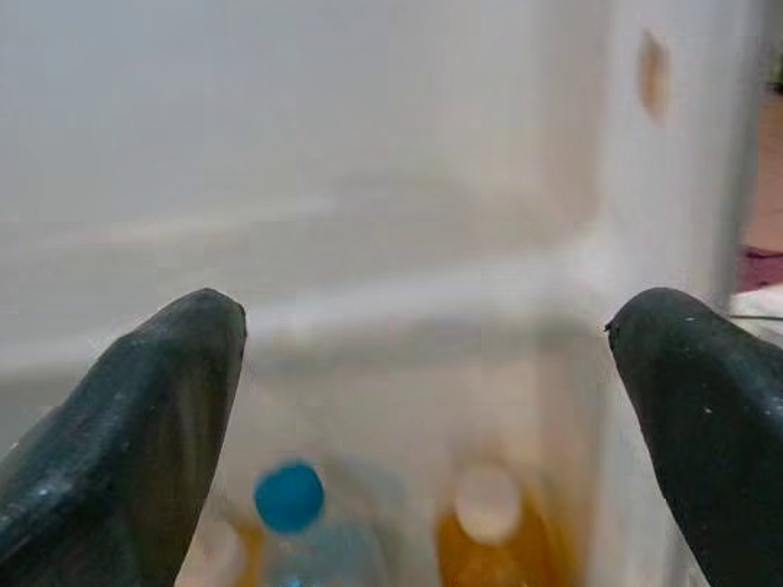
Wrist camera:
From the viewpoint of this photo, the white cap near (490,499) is 10 inches away.
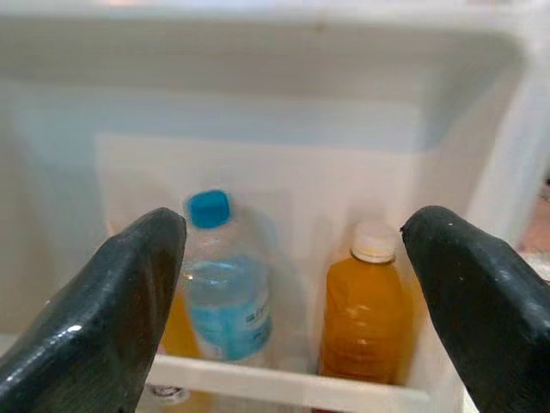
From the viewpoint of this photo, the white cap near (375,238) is 9 inches away.
